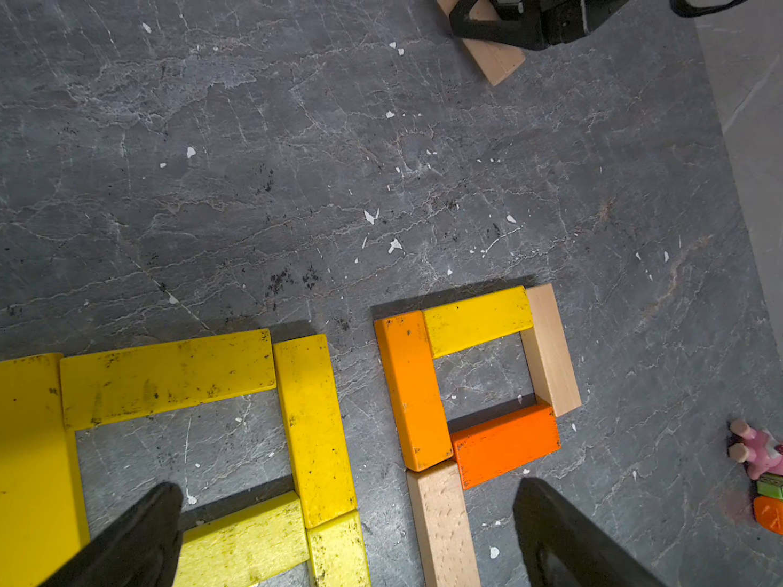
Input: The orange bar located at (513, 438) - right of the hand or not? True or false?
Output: True
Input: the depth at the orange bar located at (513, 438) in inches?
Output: About 9.4 in
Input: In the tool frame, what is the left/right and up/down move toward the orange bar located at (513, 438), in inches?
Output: 4.3 in to the right, 3.7 in down
